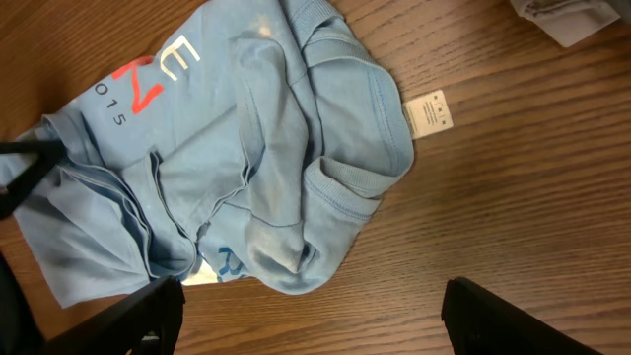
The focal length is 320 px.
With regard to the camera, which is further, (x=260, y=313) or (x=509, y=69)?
(x=260, y=313)

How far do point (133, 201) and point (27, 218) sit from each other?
0.181m

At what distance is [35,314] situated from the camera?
449 mm

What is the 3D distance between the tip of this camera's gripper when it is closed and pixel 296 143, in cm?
13.7

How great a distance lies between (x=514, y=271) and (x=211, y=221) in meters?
0.233

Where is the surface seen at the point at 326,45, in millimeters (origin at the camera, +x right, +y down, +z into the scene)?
(10, -88, 216)

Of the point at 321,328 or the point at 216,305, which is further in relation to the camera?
the point at 216,305

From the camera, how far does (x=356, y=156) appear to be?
237 mm

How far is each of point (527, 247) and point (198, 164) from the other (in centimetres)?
25.7

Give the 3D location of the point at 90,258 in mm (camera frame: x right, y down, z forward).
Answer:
(-241, 90, 343)

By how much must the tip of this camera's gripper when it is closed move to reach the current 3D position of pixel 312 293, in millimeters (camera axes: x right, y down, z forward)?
(0, 68, 185)

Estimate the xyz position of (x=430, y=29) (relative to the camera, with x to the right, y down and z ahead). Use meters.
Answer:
(0.076, -0.095, 0.205)

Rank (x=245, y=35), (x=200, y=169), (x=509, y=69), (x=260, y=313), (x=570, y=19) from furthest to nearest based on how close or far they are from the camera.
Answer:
(x=260, y=313)
(x=200, y=169)
(x=245, y=35)
(x=509, y=69)
(x=570, y=19)

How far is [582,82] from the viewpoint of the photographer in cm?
18.3

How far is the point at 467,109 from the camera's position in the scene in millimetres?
207

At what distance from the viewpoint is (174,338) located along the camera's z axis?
0.295 ft

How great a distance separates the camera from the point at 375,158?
23.1cm

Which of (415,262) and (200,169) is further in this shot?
(200,169)

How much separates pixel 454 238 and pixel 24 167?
367 mm

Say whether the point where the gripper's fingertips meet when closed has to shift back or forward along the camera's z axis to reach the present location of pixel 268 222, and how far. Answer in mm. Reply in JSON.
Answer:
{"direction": "forward", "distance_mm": 125}

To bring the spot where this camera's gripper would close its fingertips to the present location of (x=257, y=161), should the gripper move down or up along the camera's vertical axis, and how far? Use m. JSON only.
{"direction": "up", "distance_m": 0.046}

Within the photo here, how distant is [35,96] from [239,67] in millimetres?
284

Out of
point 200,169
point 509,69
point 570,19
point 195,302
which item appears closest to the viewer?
point 570,19

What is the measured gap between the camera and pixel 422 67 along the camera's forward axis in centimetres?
21.1

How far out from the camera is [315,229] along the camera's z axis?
222 millimetres

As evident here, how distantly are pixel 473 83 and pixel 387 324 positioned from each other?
19.5 centimetres

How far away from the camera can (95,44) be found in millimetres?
306
